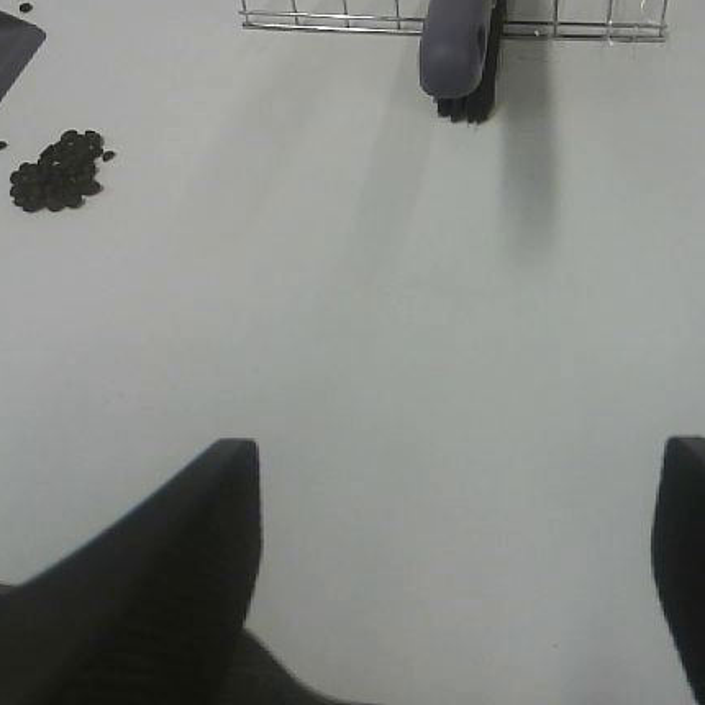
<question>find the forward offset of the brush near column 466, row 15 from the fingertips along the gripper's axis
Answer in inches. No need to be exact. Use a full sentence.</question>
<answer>The gripper's remaining advance to be level with the brush near column 466, row 15 is 11 inches.</answer>
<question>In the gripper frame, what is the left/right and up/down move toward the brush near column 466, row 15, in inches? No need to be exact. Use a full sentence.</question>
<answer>Depth aside, aligning with the brush near column 466, row 15 needs a move of 0 inches to the right and 2 inches up.</answer>
